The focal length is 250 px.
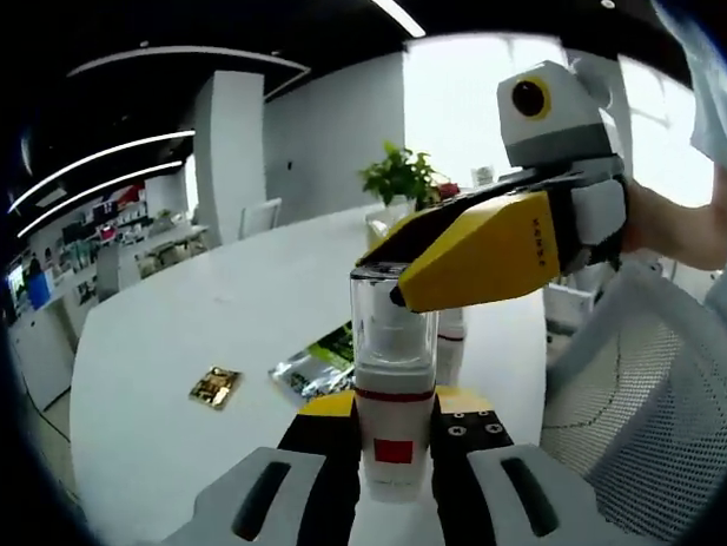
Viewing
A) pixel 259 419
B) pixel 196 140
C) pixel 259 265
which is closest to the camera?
pixel 259 419

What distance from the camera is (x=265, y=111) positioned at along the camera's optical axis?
2909 mm

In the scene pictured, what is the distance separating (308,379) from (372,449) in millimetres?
196

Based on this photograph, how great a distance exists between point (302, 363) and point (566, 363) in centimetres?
32.1

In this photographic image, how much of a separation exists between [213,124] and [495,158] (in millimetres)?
2788

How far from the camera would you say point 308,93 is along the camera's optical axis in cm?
250.1

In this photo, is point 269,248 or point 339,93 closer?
point 269,248

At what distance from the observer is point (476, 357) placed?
10.65 inches

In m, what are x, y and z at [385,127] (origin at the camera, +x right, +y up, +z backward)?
(0.199, 1.492, -2.252)

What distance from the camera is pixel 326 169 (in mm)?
2745

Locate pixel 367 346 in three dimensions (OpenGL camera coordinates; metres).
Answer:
(0.001, -0.025, -0.082)

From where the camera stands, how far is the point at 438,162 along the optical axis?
2154mm

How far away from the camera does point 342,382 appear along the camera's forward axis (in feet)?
0.837

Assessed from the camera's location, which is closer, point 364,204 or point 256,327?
point 256,327

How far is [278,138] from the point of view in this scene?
2.937 m

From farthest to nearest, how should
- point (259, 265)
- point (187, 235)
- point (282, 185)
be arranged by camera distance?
1. point (282, 185)
2. point (187, 235)
3. point (259, 265)

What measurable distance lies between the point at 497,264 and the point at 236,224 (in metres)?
2.890

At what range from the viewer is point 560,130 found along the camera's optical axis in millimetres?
86

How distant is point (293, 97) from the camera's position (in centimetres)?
261.2

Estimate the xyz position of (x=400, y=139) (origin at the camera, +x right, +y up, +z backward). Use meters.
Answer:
(0.340, 1.339, -2.232)

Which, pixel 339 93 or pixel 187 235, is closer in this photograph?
pixel 187 235

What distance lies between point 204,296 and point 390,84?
2.593 metres

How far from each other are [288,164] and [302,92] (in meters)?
1.010
